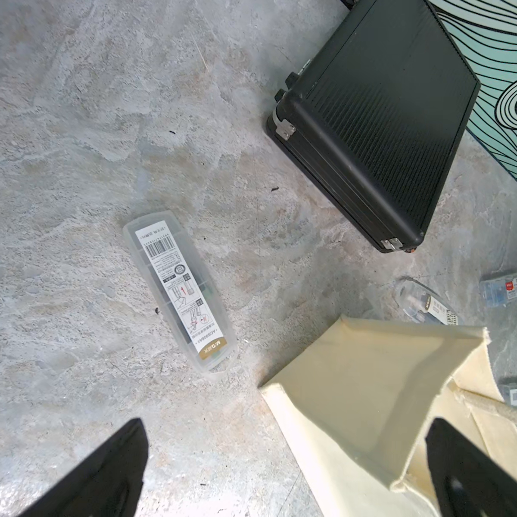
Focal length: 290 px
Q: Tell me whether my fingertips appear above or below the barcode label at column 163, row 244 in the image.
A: The fingertips appear below the barcode label at column 163, row 244 in the image.
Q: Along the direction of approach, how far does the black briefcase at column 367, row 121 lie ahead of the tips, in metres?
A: 0.278 metres more.
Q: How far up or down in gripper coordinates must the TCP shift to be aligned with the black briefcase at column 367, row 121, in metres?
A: It's 0.076 metres up in the gripper's frame.
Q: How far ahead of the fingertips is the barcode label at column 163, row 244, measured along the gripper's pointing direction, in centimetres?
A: About 15.7 centimetres along the axis.
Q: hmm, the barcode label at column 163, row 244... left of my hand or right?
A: Left, I think.
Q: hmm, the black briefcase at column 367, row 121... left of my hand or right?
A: That's right.
